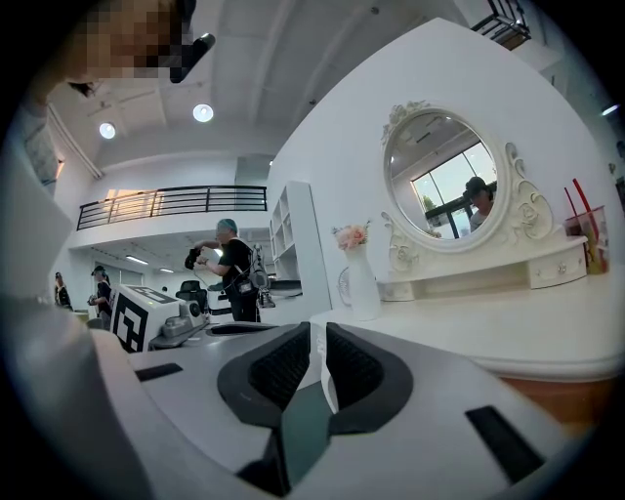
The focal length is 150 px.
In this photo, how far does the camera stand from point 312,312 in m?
1.193

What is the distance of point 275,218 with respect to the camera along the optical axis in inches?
71.81

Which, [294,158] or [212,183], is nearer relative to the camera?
[294,158]

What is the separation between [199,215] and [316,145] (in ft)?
10.794

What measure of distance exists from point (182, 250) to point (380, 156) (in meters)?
4.994

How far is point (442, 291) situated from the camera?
0.427 meters

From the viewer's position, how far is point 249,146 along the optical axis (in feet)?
12.129

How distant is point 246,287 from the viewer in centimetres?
110.8

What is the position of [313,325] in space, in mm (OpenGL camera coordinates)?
(-1, -289, -524)

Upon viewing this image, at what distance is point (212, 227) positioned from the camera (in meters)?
3.059

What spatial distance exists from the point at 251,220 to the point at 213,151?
2.521 m

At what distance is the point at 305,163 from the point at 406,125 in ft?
3.853

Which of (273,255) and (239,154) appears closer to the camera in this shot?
(273,255)

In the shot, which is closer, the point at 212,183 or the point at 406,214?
the point at 406,214

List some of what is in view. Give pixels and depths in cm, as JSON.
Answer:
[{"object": "person", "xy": [234, 272], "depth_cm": 116.7}]

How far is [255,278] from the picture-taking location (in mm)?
1181

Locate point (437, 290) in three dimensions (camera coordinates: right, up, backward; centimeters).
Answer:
(45.8, -15.2, -44.2)

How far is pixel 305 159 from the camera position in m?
1.480
